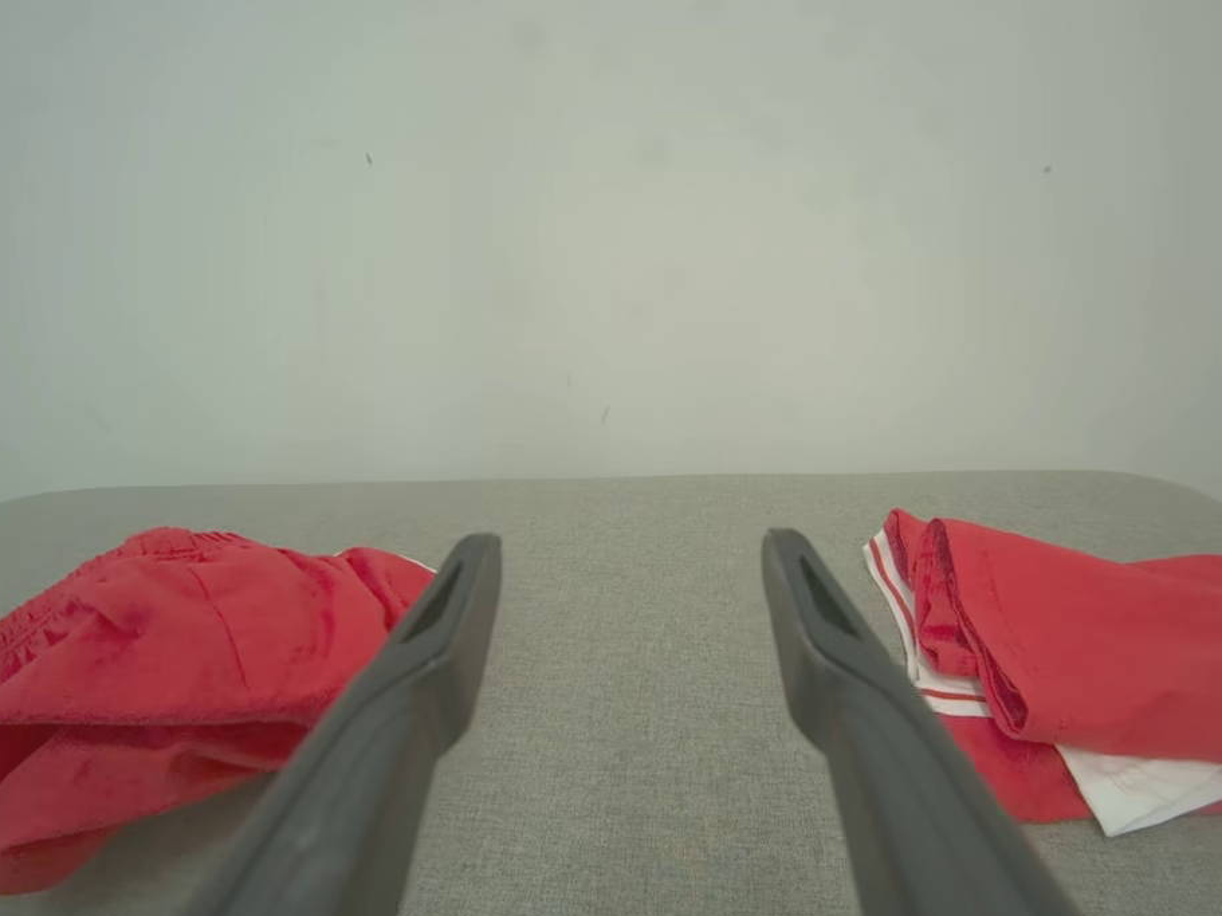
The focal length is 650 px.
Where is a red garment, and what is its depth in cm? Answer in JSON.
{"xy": [167, 668], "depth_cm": 21.7}
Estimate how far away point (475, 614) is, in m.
0.095
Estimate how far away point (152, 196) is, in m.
0.598
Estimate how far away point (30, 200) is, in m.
0.610
